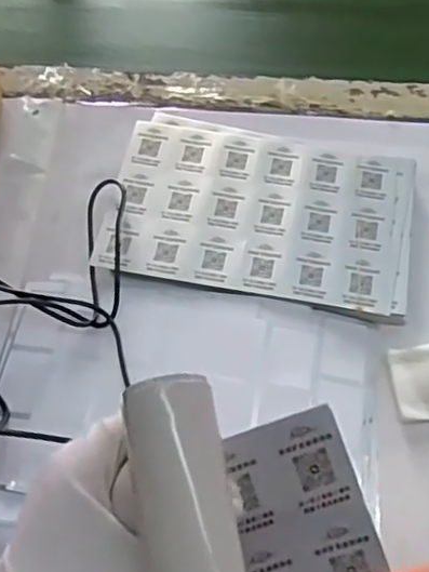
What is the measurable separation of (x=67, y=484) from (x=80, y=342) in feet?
0.628

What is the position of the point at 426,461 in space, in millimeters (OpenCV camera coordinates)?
(132, 109, 407)

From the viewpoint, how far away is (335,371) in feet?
1.390

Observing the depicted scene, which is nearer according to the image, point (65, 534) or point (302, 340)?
point (65, 534)

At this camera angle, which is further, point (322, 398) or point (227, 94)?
point (227, 94)

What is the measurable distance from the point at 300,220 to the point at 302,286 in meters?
0.052

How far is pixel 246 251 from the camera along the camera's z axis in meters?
0.456

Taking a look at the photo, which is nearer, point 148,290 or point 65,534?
point 65,534

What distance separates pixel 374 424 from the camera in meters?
0.415

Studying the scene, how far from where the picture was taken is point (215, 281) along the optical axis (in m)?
0.448

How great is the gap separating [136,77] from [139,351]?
25.8cm

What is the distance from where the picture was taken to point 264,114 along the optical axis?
1.745ft

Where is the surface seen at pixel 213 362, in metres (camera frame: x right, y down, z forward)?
(-0.001, 0.049, 0.423)

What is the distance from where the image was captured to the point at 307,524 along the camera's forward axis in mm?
278

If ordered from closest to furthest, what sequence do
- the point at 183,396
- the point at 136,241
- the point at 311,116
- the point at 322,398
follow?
the point at 183,396, the point at 322,398, the point at 136,241, the point at 311,116

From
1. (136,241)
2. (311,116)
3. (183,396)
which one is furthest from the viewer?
(311,116)

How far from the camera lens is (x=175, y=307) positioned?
44.1 centimetres

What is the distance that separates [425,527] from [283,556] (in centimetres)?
14.8

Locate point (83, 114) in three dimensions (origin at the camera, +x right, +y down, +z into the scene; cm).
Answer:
(-10.7, -14.0, 53.6)

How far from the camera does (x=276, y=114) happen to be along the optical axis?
533mm

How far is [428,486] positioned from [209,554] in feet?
0.763

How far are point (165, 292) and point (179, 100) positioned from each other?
18.9 centimetres

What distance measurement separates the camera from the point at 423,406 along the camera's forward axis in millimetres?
412
